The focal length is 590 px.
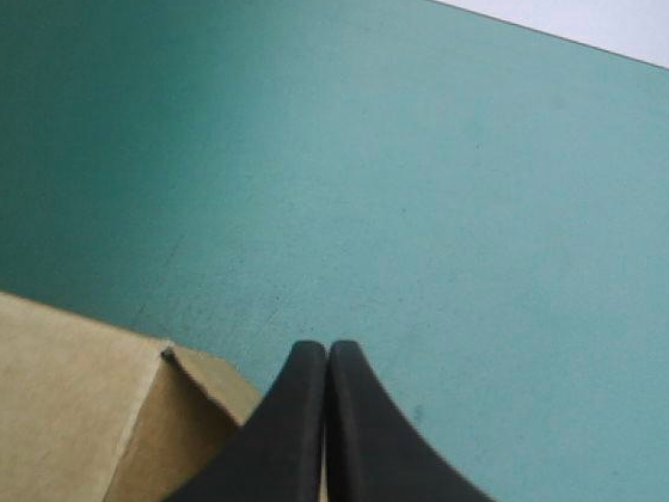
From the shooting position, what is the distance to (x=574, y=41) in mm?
517

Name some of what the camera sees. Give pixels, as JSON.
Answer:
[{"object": "box", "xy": [35, 423]}]

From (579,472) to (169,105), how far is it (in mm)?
376

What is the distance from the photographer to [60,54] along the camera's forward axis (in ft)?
1.419

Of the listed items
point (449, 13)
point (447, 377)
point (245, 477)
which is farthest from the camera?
point (449, 13)

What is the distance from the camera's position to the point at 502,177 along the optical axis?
0.457 m

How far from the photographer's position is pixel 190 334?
1.243ft

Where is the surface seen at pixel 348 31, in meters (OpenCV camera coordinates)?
(0.011, -0.181, 0.482)

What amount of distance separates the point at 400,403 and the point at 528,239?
157mm

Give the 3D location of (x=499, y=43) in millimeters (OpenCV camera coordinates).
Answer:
(141, -177, 504)

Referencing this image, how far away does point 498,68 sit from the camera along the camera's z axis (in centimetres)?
49.4

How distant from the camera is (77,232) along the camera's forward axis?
1.278 feet

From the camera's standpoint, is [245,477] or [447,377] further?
[447,377]

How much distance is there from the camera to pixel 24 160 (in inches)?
15.77

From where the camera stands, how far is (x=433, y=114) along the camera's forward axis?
467 mm

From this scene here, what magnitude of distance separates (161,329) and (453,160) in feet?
0.810

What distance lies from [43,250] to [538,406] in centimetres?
33.9

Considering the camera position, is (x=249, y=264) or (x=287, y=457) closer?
(x=287, y=457)
